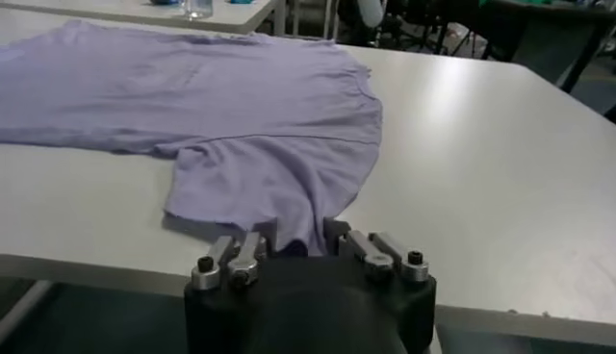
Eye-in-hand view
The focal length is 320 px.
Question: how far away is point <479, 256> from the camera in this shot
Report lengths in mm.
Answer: 245 millimetres

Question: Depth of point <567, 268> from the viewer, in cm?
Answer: 24.2 centimetres

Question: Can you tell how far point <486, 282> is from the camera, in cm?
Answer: 22.8 centimetres

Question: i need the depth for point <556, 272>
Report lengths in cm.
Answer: 23.8 centimetres

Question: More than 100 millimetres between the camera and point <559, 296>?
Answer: Yes

